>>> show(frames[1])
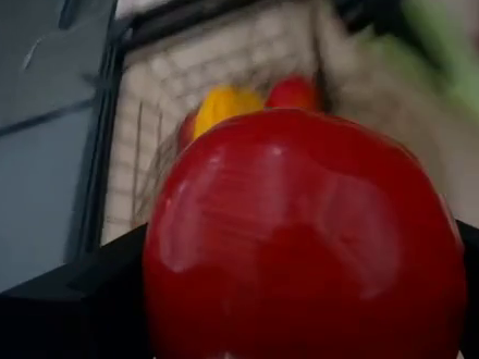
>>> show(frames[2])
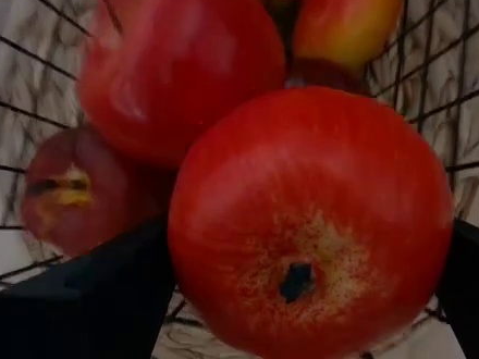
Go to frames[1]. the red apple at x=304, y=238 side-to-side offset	0.5cm to the left
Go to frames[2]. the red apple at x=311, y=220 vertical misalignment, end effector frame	2.0cm up
